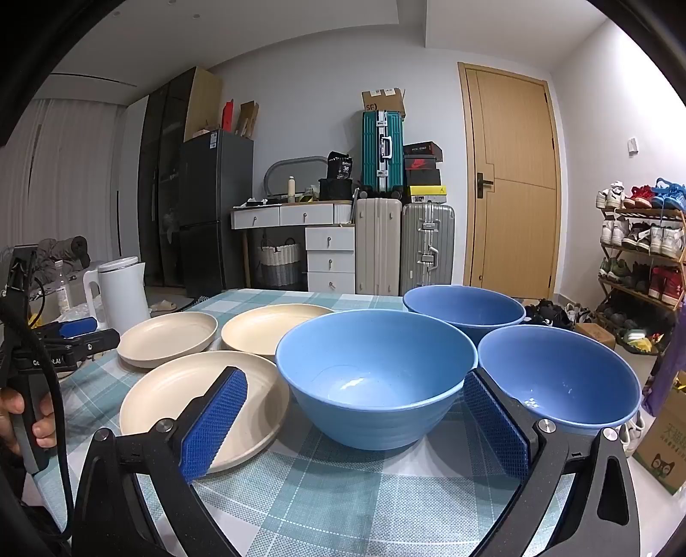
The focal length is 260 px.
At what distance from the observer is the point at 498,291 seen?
7.768ft

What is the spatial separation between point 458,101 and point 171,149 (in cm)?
304.4

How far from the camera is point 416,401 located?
0.259 m

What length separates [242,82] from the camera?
6.924 ft

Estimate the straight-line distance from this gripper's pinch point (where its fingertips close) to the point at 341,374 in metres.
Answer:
0.189

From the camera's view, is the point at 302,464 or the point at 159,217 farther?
the point at 159,217

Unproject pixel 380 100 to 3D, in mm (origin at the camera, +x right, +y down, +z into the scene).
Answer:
(212, -1655, 1769)

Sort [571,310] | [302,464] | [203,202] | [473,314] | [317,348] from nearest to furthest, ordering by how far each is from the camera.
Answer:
[302,464] < [317,348] < [473,314] < [571,310] < [203,202]

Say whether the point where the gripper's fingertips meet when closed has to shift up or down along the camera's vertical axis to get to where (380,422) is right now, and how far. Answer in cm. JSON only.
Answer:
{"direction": "down", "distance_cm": 5.2}

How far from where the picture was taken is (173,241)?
231.8 cm

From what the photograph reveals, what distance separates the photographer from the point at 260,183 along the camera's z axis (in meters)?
2.453

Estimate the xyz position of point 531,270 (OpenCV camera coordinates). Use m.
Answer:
(1.801, -0.253, 2.235)

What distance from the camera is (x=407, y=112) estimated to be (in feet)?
6.584

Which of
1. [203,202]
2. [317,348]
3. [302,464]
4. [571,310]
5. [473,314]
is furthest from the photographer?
[203,202]

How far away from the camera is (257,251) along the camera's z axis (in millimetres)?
2234

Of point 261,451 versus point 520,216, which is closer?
point 261,451

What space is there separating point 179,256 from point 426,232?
2.475m

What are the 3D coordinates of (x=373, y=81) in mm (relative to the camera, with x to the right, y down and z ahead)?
(179, -2105, 1941)

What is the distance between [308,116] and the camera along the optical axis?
2.165m

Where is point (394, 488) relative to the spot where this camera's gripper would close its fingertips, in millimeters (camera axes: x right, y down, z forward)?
(30, 121, 40)

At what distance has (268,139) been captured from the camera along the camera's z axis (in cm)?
229.9

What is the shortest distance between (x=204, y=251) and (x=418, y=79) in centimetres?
267.2

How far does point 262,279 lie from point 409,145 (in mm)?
1746

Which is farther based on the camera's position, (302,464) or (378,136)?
(378,136)

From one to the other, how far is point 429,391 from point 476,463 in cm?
9.6

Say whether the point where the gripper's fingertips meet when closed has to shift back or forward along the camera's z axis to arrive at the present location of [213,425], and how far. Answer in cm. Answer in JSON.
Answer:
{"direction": "back", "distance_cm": 5.7}

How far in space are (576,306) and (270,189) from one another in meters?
3.087
